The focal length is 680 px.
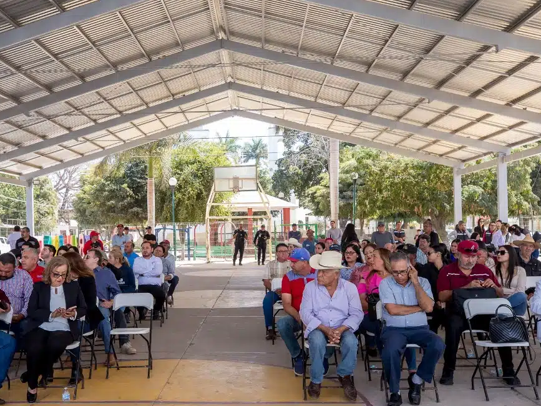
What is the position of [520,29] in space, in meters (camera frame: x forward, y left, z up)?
(13.27, -4.68, 3.26)

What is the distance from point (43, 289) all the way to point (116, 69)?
13.4 metres

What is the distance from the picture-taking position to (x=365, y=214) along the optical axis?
39.2 meters

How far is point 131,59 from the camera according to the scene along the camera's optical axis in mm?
18540

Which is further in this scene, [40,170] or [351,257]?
[40,170]

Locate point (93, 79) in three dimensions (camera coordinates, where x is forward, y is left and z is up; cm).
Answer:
(1896, 504, 350)

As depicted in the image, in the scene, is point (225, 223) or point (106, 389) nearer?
point (106, 389)

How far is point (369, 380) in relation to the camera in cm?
696

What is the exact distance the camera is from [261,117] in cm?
2669

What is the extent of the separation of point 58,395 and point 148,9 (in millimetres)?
10996

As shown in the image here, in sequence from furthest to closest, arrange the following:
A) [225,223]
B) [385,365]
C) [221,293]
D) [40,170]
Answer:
[225,223] → [40,170] → [221,293] → [385,365]

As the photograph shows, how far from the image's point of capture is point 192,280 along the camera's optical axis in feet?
66.4

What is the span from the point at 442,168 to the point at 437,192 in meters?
1.48

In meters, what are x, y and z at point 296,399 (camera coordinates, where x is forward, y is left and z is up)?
(6.19, -0.23, -1.81)

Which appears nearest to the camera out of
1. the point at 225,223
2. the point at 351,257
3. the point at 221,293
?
the point at 351,257

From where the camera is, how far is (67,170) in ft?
224

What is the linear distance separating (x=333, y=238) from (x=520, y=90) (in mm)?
6148

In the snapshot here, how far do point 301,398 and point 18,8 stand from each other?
10.2 metres

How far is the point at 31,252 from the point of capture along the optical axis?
7.55m

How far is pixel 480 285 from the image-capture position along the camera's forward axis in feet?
22.6

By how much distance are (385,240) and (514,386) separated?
28.5 ft

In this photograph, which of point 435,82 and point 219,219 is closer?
point 435,82

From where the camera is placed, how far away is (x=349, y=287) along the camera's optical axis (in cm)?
642
